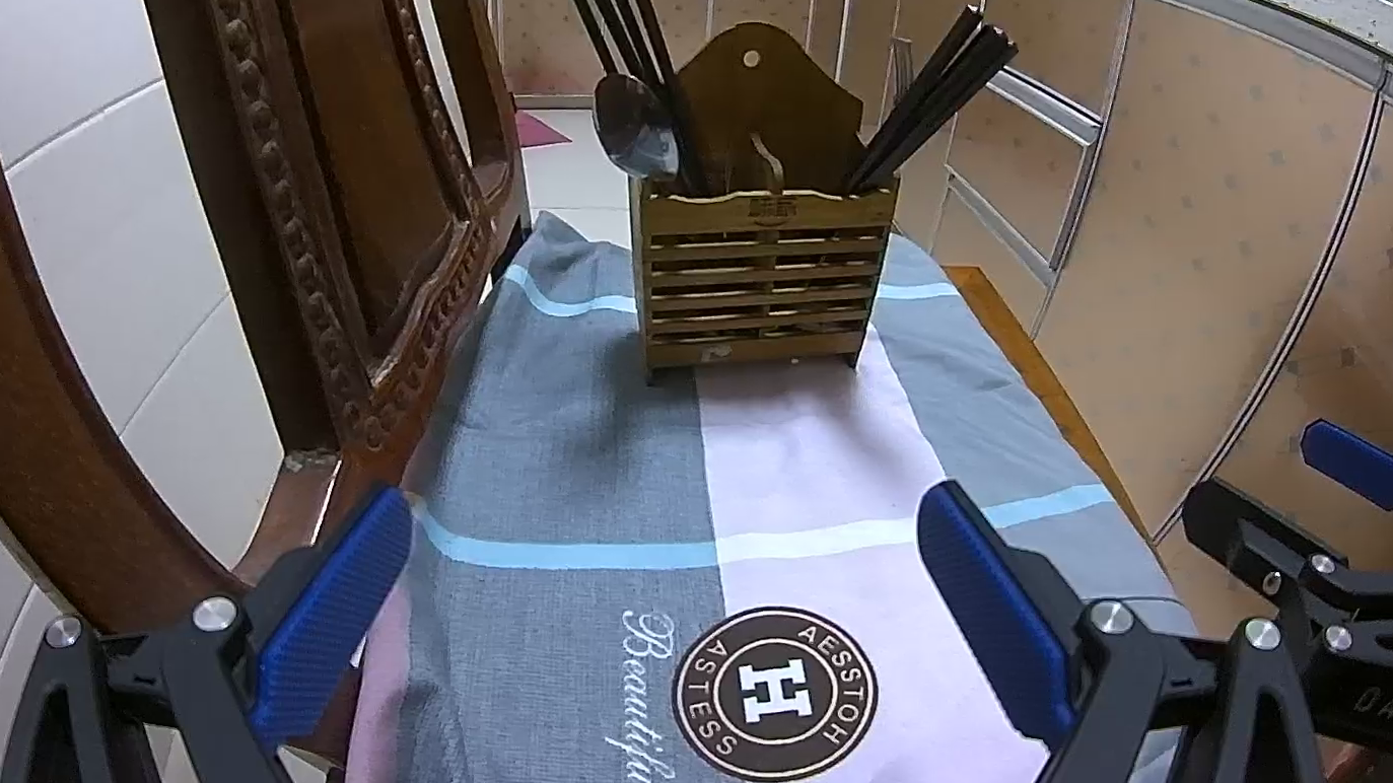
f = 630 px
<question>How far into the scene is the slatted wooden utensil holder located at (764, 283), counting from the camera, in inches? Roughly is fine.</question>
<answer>Approx. 14 inches</answer>
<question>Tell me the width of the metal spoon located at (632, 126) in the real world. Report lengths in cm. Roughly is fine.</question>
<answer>Approx. 4 centimeters</answer>
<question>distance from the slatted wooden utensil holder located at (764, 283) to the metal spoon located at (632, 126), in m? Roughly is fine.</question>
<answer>Approx. 0.12 meters</answer>
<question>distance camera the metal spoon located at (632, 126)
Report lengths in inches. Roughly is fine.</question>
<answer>Approx. 11 inches</answer>
